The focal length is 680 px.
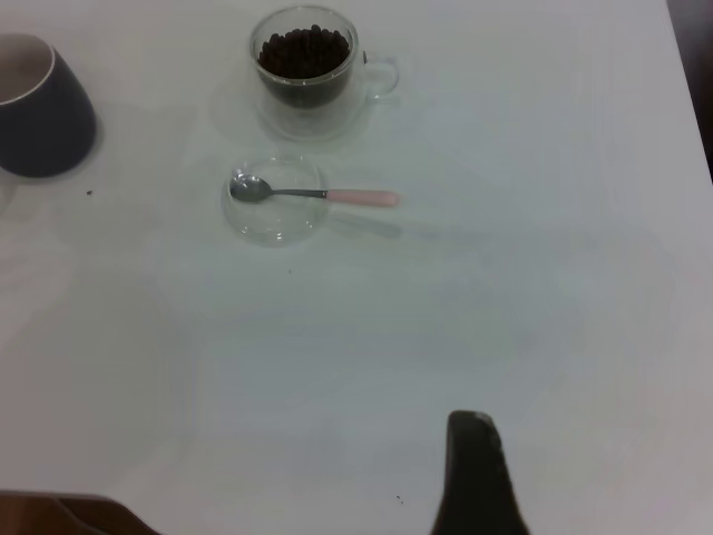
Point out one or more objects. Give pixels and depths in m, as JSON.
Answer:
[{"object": "spoon", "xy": [357, 197], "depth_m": 0.539}]

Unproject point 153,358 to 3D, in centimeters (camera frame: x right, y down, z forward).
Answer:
(-13.9, 6.0, 47.8)

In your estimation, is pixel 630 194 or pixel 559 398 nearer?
pixel 559 398

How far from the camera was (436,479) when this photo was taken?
0.439 meters

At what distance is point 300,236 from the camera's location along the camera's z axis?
52.4 centimetres

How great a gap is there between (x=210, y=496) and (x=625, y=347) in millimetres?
300

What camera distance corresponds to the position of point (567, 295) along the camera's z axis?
49.8 centimetres

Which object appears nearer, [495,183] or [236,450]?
[236,450]

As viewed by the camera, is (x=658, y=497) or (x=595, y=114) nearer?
(x=658, y=497)

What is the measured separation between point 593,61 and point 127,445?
492 mm

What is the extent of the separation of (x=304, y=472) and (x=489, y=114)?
13.02 inches

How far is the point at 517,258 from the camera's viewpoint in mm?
512

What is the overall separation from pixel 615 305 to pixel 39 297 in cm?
41.9

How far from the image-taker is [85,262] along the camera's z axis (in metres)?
0.514

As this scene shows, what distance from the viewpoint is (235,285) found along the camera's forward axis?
1.655 ft

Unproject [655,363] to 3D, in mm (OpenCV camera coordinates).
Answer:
(211, 63, 473)

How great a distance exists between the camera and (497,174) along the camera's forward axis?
54.8 centimetres

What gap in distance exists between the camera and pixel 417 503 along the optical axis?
43.2cm
